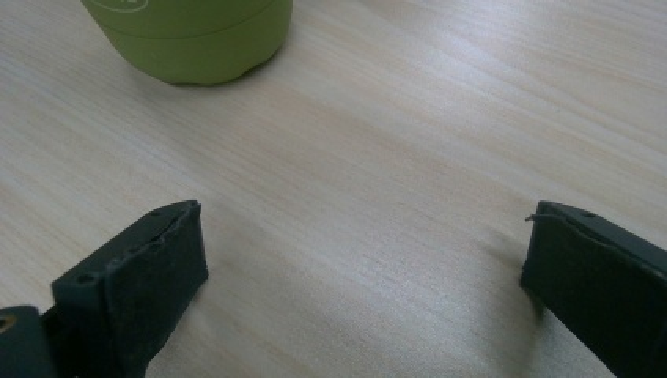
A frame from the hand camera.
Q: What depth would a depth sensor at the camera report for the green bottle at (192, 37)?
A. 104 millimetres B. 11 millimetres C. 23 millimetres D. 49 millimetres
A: A. 104 millimetres
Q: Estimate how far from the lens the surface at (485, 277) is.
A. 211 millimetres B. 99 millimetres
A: B. 99 millimetres
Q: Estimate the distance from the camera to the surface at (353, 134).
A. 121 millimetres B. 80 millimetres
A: A. 121 millimetres
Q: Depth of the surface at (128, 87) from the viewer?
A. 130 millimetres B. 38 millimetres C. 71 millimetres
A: A. 130 millimetres
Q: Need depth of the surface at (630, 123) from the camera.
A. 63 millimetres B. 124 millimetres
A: B. 124 millimetres
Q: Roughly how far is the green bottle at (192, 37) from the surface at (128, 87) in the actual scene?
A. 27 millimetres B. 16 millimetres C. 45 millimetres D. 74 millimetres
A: C. 45 millimetres
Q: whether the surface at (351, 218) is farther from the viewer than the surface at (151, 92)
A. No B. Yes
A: A. No
